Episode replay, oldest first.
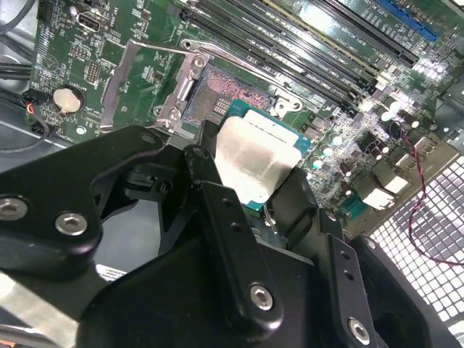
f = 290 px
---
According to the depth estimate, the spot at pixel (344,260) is 9.3 cm from the camera.
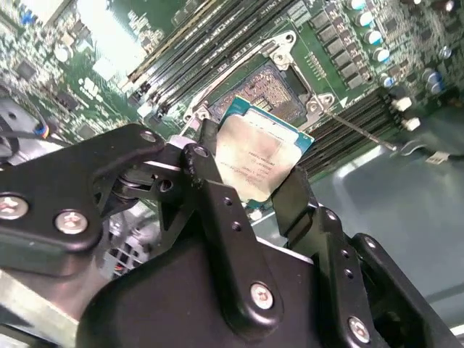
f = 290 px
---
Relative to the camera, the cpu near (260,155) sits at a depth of 14.6 cm.
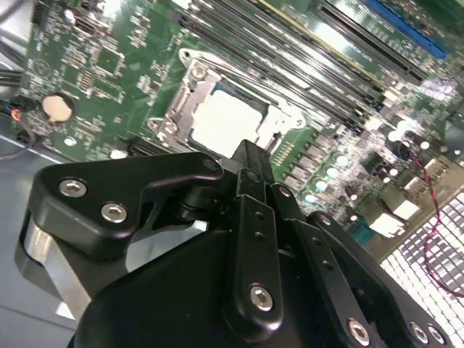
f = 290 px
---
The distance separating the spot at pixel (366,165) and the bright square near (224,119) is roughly 12.4 cm.
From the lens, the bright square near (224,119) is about 21.0 cm away.
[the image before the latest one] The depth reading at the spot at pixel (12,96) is 21.8 cm.
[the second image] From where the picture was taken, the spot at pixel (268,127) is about 13.9 cm away.
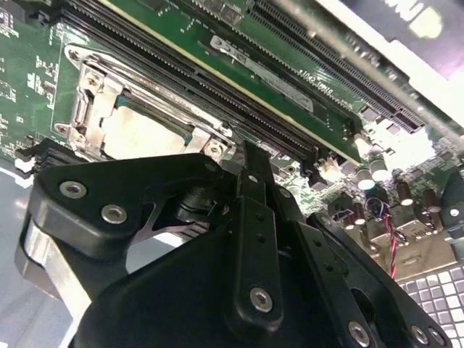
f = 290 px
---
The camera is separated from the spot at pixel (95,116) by 15.5 cm.
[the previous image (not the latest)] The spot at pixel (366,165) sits 23.6 cm from the camera.
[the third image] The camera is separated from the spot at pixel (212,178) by 10.9 cm.
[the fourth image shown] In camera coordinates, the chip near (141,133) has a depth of 15.7 cm.
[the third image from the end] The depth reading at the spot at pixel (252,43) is 19.8 cm.
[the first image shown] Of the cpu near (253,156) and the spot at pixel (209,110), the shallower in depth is the cpu near (253,156).
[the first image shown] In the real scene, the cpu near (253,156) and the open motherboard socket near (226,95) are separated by 9.1 cm, point to point.
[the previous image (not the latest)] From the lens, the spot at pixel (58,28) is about 18.9 cm away.
